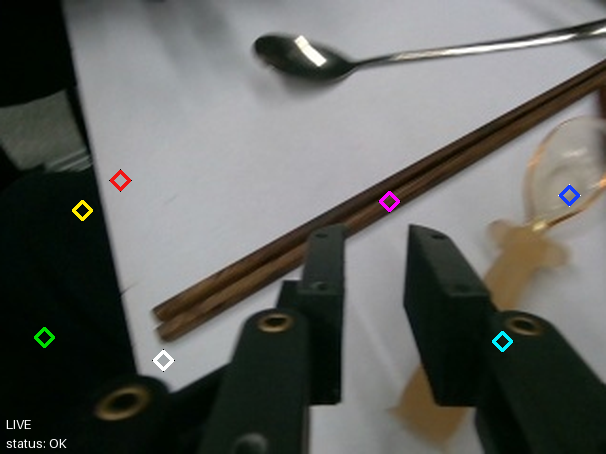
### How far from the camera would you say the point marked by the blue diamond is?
5.7 inches

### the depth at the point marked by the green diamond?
10.1 inches

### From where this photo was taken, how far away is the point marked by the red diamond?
8.3 inches

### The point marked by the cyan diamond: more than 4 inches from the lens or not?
No

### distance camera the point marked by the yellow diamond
11.8 inches

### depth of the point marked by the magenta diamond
6.3 inches

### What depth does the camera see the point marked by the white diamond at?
6.1 inches

